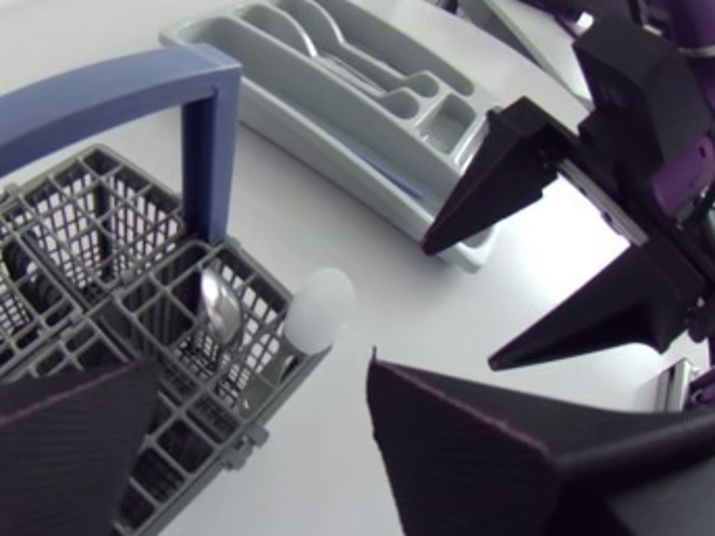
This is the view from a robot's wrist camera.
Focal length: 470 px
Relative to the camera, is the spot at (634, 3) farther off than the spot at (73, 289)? yes
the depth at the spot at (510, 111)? around 23.4 cm
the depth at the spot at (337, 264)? around 36.3 cm
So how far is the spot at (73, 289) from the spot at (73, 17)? around 48.8 cm
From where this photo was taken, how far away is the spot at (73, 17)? around 44.0 cm
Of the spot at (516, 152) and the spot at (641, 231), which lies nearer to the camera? the spot at (641, 231)
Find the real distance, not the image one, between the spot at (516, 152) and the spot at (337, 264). around 17.9 cm
